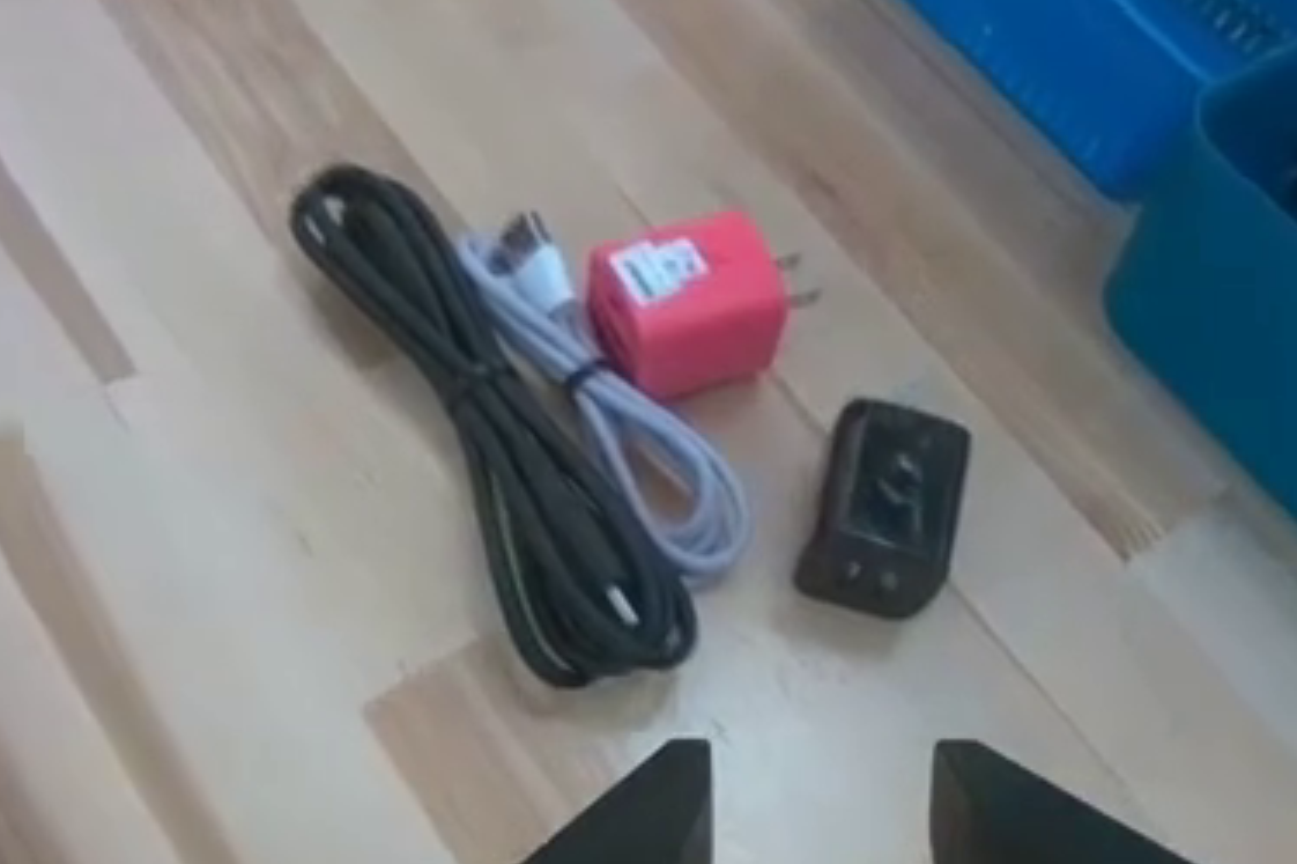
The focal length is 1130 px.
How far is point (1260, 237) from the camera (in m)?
0.26
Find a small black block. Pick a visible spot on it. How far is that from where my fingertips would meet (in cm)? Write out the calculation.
Where the fingertips would meet: at (828, 781), depth ≈ 10.9 cm
Small black block: at (879, 504), depth ≈ 24.7 cm
Forward = object depth − fingertip depth = 24.7 − 10.9 = 13.8 cm
Right of the fingertips ≈ 2.4 cm
Down from the fingertips ≈ -3.7 cm
Total distance = √(forward² + right² + down²) = √(13.8² + 2.4² + (-3.7)²) = 14.5 cm
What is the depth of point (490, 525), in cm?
24.4
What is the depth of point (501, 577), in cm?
24.1
